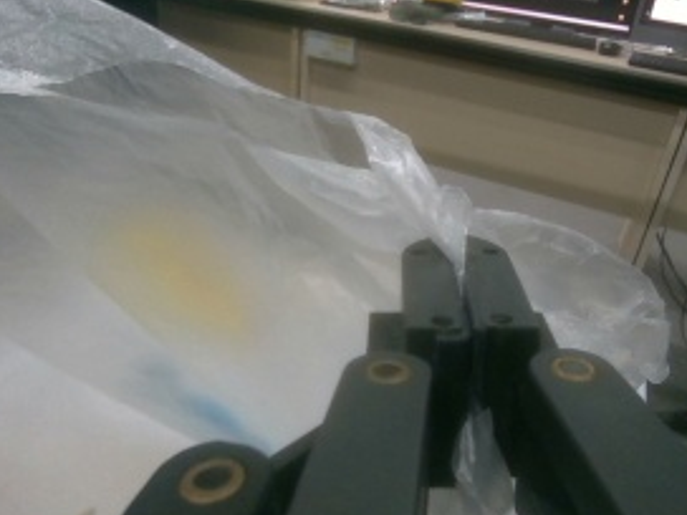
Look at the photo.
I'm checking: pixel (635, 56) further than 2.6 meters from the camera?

no

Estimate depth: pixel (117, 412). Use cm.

40.0 centimeters

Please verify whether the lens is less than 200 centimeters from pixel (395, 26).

yes

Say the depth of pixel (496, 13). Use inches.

72.4 inches

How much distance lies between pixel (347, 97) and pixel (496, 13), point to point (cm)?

60.1 centimeters

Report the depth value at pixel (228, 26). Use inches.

74.8 inches

